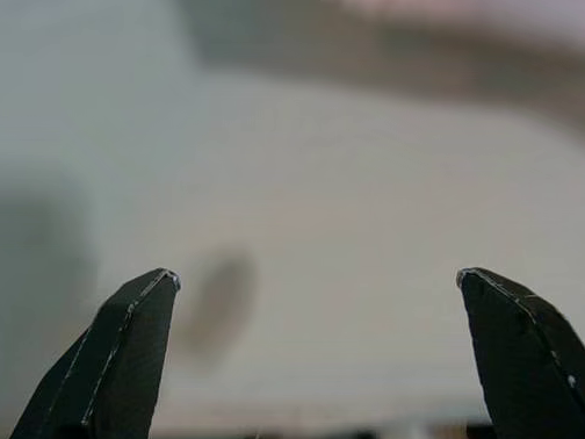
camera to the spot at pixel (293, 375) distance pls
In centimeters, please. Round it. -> Its depth is about 21 centimeters.
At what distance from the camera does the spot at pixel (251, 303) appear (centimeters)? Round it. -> Roughly 21 centimeters from the viewpoint.
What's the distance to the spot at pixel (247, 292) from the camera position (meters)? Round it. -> Somewhere near 0.22 meters.
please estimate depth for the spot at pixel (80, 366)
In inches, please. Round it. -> I'd say 3 inches.
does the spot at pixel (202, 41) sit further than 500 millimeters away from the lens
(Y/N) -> N
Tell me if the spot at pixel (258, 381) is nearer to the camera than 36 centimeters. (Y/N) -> Y
